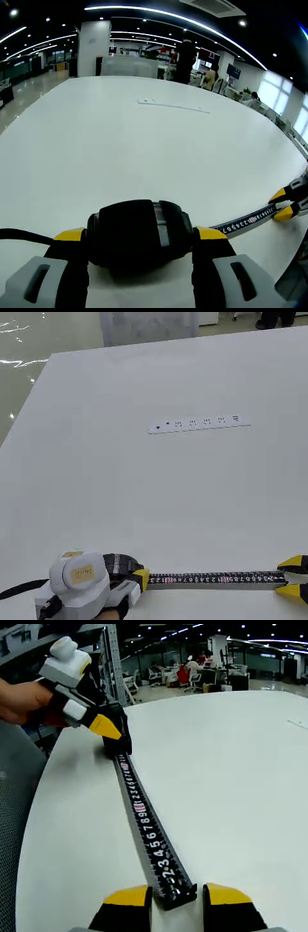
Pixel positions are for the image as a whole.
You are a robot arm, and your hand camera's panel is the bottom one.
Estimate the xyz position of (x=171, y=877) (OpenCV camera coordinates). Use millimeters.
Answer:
(11, 68, 118)

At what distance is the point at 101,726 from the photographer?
0.277 m

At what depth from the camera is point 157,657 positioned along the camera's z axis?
5380 millimetres

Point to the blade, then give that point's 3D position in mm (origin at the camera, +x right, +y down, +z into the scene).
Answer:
[147,825], at (-6, 42, 166)

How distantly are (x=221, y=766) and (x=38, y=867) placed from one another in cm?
25.5

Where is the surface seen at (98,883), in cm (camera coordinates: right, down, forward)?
(-4.9, 8.5, 13.5)

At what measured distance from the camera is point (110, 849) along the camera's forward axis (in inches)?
6.47

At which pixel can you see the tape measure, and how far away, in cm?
[111,739], 30.4 cm

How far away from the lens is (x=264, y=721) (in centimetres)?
39.2

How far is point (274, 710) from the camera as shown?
0.468m

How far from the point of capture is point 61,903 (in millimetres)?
121

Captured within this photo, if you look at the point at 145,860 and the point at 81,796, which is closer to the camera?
the point at 145,860

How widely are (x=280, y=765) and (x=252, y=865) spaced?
17.5cm

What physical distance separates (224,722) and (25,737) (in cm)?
44.8

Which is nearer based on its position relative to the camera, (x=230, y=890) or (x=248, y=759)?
(x=230, y=890)

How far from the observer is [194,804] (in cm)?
19.4

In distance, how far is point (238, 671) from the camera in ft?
14.052

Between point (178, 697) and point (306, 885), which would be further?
point (178, 697)

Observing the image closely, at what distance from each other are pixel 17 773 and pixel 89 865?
244mm
